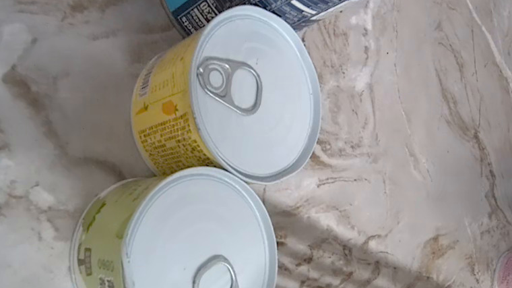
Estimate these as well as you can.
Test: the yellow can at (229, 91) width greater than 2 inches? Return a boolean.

true

